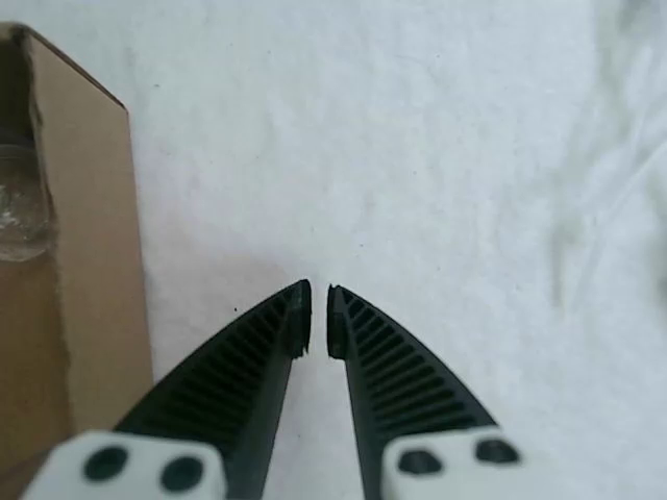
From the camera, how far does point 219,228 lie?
160 mm

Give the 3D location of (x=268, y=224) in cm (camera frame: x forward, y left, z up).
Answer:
(16.0, 2.6, 0.9)

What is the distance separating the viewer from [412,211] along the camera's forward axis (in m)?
0.161

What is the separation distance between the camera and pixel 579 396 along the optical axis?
0.513 ft

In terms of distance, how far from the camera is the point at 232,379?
97 mm

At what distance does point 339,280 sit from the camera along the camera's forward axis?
15.9 centimetres

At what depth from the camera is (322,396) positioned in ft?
0.509

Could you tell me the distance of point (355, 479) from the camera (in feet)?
0.500

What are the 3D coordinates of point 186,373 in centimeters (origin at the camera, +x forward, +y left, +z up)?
(9.7, 3.2, -2.5)

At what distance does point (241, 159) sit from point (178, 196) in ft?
0.081

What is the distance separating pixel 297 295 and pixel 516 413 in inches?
3.34

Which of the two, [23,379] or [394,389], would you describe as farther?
[23,379]

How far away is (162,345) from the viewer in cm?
15.6

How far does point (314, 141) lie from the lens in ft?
0.535

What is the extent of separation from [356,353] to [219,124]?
99 mm

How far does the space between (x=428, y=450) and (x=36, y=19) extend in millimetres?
191

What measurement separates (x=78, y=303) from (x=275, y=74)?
10.0cm

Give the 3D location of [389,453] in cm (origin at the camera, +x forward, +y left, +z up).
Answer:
(7.7, -0.8, -3.3)

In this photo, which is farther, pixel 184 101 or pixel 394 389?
pixel 184 101

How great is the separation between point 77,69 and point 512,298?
0.147 m
